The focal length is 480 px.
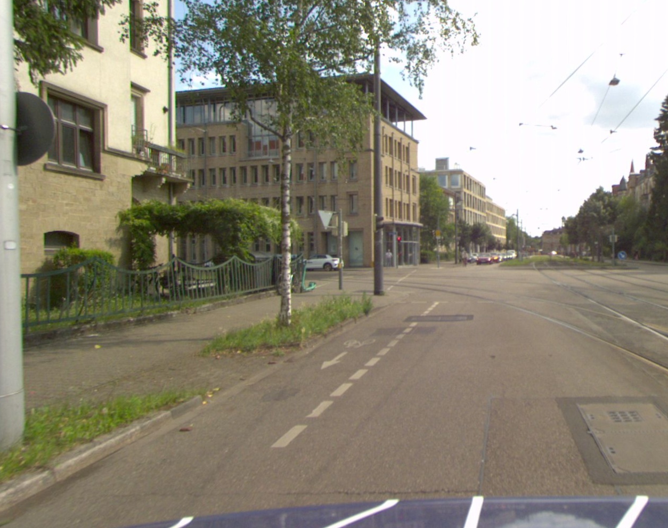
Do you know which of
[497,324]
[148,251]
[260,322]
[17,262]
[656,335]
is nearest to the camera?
[656,335]

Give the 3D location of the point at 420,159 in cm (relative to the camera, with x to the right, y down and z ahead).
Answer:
(1076, -1273, 5857)

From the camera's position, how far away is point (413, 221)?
163 feet

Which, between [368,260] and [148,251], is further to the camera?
[368,260]

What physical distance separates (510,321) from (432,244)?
58.0 meters

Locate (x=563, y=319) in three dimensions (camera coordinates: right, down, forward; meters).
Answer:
(6.20, 1.54, 12.05)

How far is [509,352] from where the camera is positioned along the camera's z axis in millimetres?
8443

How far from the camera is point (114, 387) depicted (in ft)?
24.1

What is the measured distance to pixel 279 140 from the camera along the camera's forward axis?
9.39 meters

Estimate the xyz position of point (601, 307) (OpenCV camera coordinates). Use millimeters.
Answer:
(8629, 1464, 14096)

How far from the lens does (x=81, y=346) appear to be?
10086mm

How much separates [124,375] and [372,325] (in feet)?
17.1

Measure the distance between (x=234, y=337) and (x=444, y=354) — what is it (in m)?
4.46

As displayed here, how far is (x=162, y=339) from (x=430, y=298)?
30.0 ft

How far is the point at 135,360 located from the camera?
8.83 m

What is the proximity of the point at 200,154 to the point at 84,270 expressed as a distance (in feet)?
159

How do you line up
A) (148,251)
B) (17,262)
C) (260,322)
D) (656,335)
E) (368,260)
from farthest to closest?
1. (368,260)
2. (148,251)
3. (17,262)
4. (260,322)
5. (656,335)

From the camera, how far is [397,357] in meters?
8.00

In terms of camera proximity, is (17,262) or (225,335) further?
(17,262)

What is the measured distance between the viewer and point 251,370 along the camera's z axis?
26.3ft

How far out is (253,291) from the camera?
54.1ft

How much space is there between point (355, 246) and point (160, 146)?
28.9 m

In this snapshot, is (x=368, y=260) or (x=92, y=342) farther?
(x=368, y=260)
